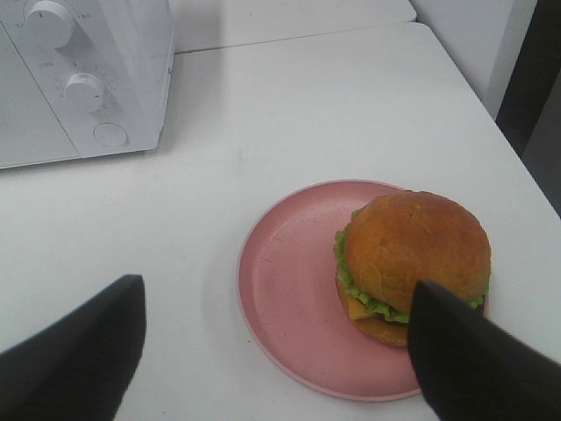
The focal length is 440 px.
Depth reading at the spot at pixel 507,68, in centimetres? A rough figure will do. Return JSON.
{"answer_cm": 54}
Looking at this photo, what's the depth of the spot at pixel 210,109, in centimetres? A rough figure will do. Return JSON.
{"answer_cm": 59}
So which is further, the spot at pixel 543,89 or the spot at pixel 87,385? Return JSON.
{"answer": "spot at pixel 543,89"}
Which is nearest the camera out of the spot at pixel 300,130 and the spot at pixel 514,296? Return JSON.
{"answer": "spot at pixel 514,296"}
